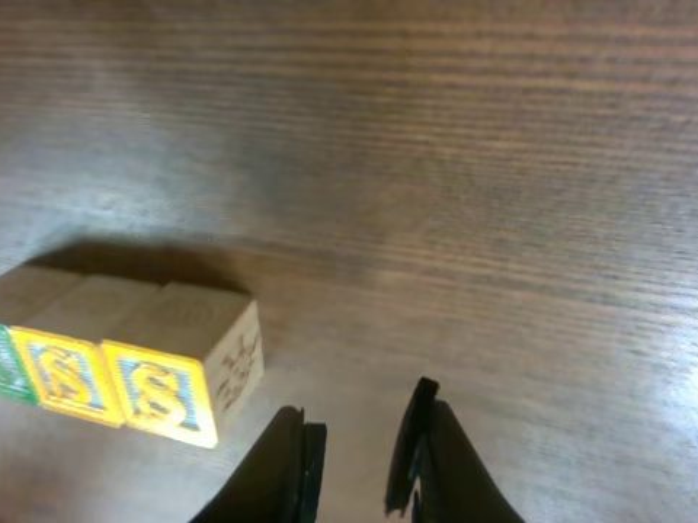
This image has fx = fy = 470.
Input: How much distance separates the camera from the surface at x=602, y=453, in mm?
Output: The depth is 129 millimeters.
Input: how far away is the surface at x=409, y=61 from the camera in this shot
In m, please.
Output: 0.097 meters from the camera.
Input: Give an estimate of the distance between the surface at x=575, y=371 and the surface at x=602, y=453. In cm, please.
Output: Best guess: 2.9 centimeters.
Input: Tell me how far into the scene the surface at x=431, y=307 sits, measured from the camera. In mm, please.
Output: Depth: 123 millimeters.
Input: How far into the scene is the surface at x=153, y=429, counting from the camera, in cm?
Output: It's roughly 13.2 centimeters from the lens.
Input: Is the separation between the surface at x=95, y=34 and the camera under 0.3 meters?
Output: Yes.
